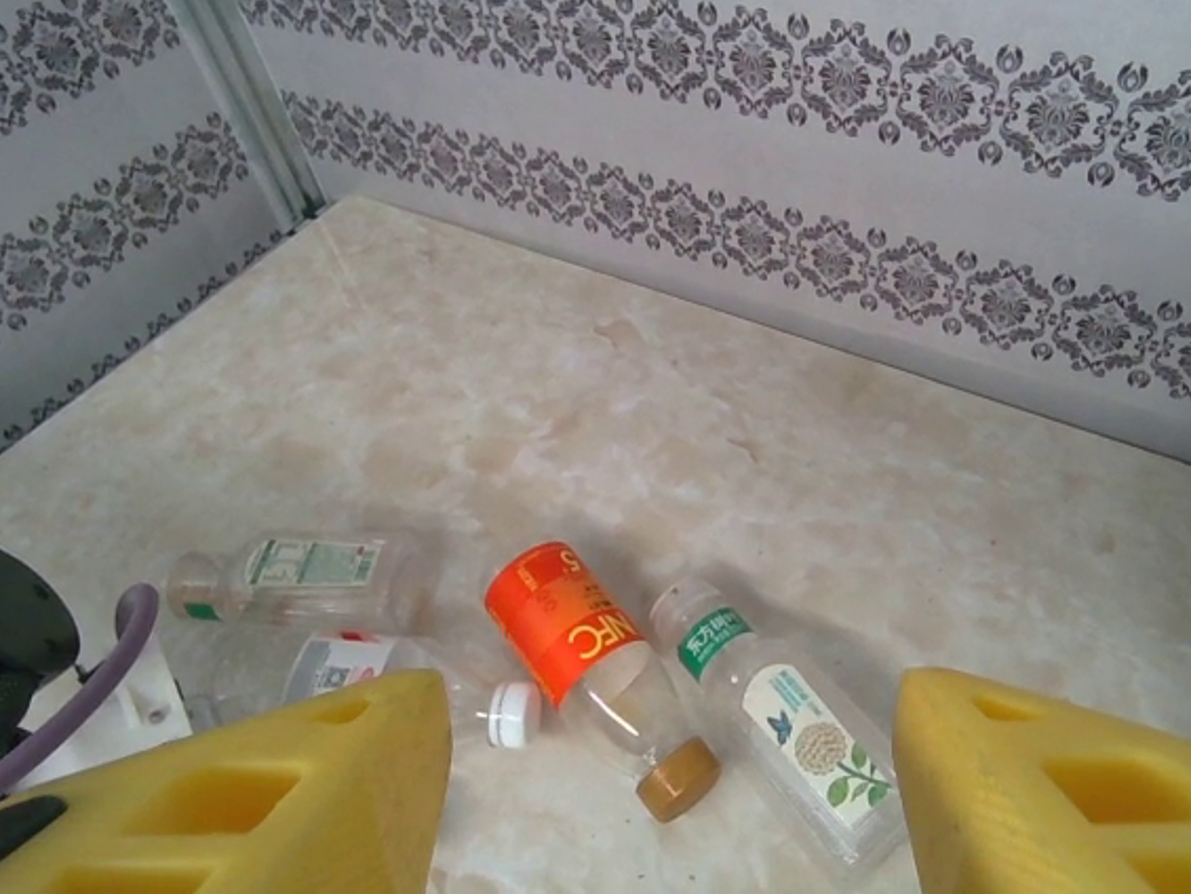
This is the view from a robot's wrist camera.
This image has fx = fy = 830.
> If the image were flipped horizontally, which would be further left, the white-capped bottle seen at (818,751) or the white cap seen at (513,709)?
The white-capped bottle
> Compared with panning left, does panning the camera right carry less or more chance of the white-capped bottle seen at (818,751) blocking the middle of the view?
More
